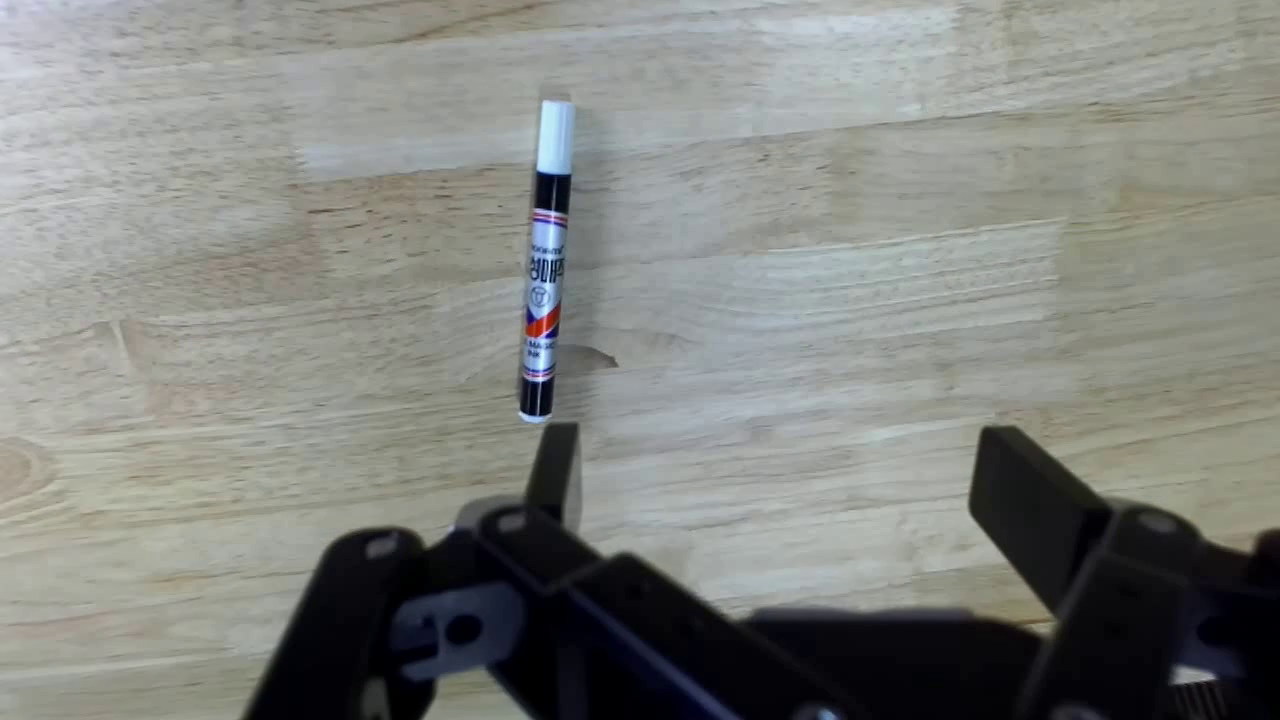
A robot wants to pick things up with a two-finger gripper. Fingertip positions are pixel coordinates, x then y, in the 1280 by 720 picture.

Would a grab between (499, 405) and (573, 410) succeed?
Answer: No

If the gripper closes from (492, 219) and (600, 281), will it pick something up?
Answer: Yes

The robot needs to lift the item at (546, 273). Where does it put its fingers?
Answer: [[507, 264], [587, 272]]

